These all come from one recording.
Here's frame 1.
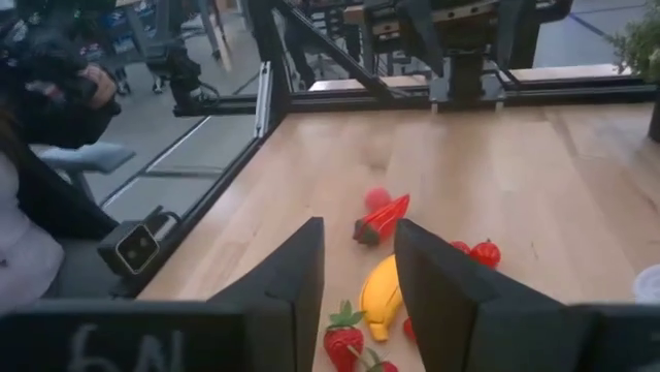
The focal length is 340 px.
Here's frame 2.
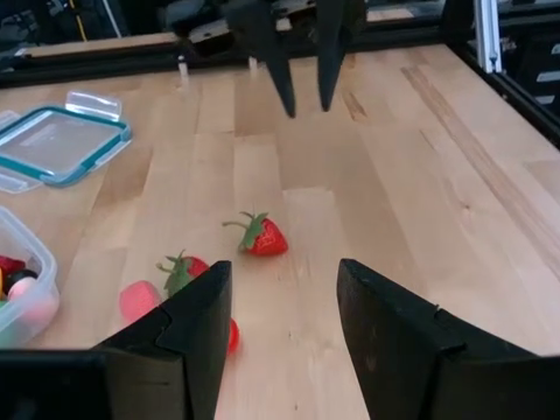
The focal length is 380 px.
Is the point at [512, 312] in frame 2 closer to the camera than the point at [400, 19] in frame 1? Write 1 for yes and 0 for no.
1

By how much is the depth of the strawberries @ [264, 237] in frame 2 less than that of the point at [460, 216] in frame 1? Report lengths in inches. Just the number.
3.5

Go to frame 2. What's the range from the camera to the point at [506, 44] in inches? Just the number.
24.0

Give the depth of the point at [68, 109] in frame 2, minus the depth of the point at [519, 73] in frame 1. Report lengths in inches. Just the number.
-7.2

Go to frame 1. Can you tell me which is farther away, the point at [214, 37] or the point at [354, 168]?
point at [214, 37]

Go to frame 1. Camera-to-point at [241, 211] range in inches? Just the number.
18.2

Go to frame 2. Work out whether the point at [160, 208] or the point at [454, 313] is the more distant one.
point at [160, 208]

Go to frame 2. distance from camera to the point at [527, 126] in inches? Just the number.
17.1

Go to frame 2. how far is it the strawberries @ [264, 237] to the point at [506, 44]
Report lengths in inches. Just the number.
21.7

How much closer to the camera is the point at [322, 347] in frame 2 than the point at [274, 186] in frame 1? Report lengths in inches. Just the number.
9.7

